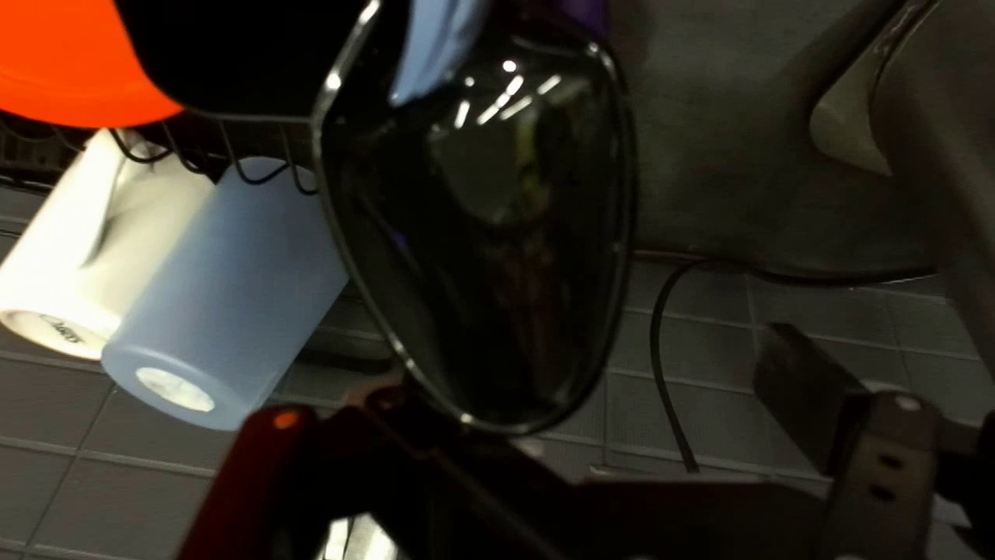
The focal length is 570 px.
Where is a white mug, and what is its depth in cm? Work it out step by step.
Pixel: (122, 204)
Opposite edges: (30, 340), (149, 164)
Size in the image = √((149 - 30)² + (340 - 164)²) = 212 px
True size ≈ 10.4 cm
Depth = focal length × true size / size in the image = 570 × 10.4 / 212 = 28.0 cm
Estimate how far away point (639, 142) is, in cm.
33.7
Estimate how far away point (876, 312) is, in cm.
39.4
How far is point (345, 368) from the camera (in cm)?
34.2
